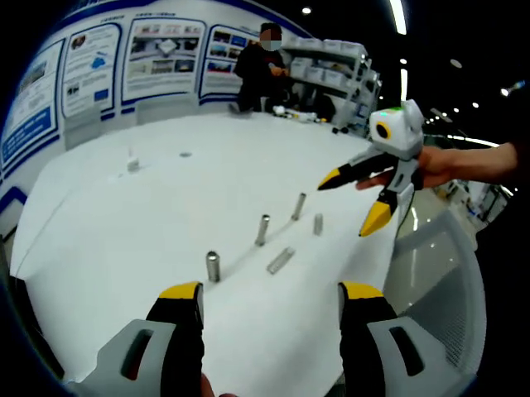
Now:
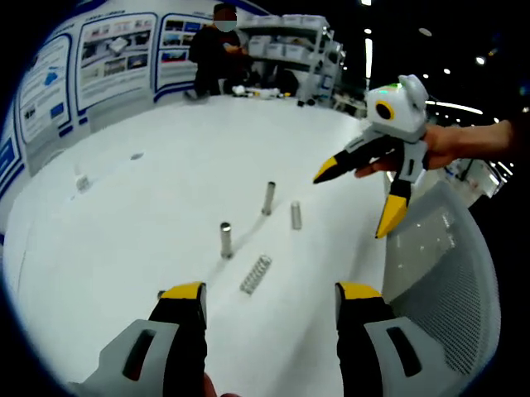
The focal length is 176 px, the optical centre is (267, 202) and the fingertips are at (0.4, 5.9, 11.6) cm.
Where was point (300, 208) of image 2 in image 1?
[322, 220]
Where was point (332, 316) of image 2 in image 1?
[336, 315]
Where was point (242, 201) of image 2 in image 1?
[276, 206]
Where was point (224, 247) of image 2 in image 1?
[259, 236]
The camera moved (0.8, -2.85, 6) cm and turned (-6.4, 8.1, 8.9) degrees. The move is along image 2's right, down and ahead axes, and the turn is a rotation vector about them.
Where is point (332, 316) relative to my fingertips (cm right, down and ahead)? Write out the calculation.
In image 1: (336, 315)
Lens distortion: too large to triangulate
Depth ≈ 16.8 cm
Right of the camera ≈ 7.7 cm
Down from the camera ≈ 13.6 cm
Offset = (right, down, depth) - fingertips = (7.7, 13.6, 16.8) - (0.4, 5.9, 11.6) = (7.3, 7.7, 5.2) cm
Between the fingers? no
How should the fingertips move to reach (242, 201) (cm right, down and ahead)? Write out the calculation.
In image 1: (276, 206)
Lens distortion: small
Without the rotation = (276, 206) rotated by (6.4, -8.1, -8.9) degrees = (250, 187)
Disparity in y = 187 - 201 = -14 px
Pixels from centre = 187 - 202 = -15 px
Depth = (focal length · move down - pixels from centre · move ahead) / disparity = (176 · (-2.85) - (-15) · 6) / (-14) = (-501.6 - (-90)) / (-14) = -411.6 / (-14) = 29.4 cm
Right of the camera = (x - centre x) · depth / focal length = (242 - 267) · 29.4 / 176 = -4.2 cm
Down from the camera = (y - centre y) · depth / focal length = (201 - 202) · 29.4 / 176 = -0.2 cm
Offset = (right, down, depth) - fingertips = (-4.2, -0.2, 29.4) - (0.4, 5.9, 11.6) = (-4.6, -6.1, 17.8) cm
Between the fingers? no
